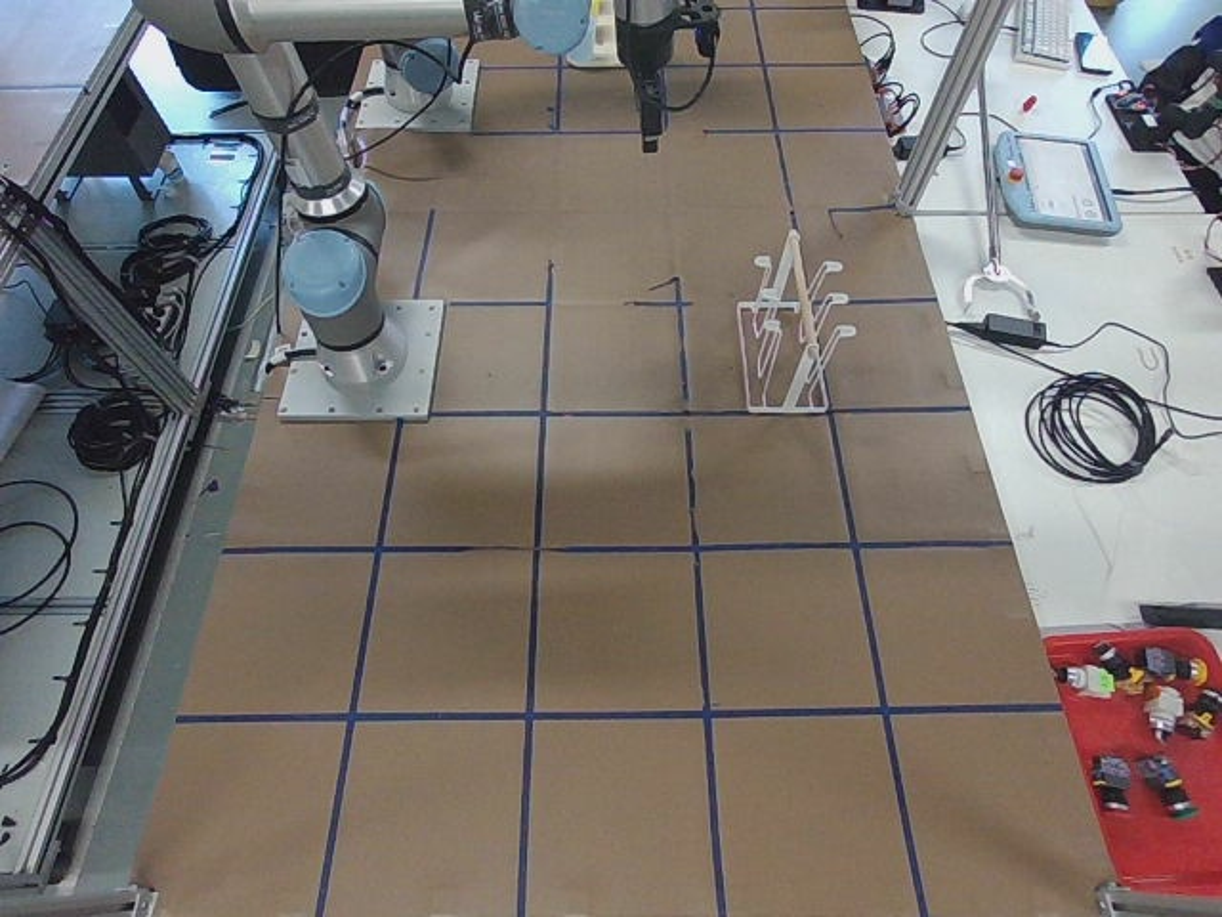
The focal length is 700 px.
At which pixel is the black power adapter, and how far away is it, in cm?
(1028, 331), 133.0 cm
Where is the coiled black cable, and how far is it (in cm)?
(1089, 426), 123.3 cm
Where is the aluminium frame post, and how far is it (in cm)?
(978, 44), 110.4 cm
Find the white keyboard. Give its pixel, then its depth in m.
(1049, 41), 1.766 m
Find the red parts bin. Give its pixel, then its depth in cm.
(1144, 703), 100.1 cm
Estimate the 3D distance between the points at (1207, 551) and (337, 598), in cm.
135.9
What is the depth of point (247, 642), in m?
0.999
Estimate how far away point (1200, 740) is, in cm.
97.4
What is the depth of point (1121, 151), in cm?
161.1
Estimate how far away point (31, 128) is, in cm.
151.4
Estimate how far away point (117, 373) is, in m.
1.964
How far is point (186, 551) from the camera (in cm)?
194.1
